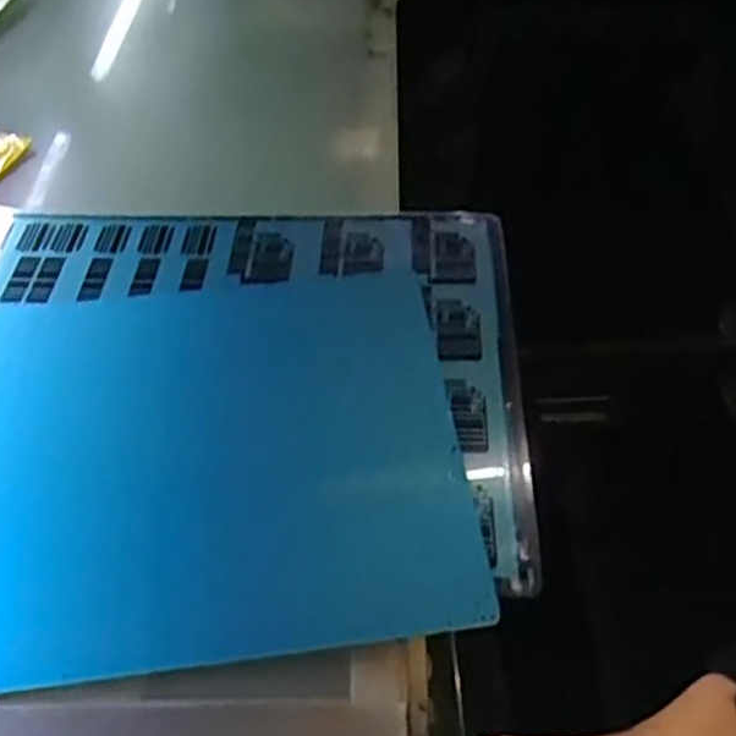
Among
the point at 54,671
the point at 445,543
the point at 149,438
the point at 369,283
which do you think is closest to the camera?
the point at 54,671

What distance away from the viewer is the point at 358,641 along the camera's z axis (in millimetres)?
463

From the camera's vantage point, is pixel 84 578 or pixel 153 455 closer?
pixel 84 578

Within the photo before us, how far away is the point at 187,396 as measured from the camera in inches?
22.96

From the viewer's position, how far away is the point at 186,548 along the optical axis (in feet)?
1.677

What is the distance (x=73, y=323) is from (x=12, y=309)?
5.0 centimetres

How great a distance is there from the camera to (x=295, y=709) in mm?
446

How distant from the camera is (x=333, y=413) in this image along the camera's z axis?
568 mm

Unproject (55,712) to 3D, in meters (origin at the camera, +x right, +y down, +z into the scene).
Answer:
(-0.157, 0.173, 0.442)

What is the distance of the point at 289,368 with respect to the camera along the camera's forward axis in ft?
1.939

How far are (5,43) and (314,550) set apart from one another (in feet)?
2.881

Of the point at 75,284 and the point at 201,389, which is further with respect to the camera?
the point at 75,284

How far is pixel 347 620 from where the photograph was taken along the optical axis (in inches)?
18.60

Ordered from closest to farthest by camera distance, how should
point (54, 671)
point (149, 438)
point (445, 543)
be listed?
point (54, 671) < point (445, 543) < point (149, 438)

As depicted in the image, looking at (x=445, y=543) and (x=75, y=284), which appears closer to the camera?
(x=445, y=543)

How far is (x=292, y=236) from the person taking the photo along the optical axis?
2.288 feet

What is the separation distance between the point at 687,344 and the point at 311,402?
104.2 cm

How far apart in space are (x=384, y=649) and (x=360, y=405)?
164mm

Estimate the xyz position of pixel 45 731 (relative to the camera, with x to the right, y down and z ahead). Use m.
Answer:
(-0.160, 0.180, 0.437)

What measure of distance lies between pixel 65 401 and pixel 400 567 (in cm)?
25.8

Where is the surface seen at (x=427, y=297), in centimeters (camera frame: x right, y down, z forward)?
(4.4, -5.3, 65.3)

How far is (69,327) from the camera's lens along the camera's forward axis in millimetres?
638

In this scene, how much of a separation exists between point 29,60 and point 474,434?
2.868 ft
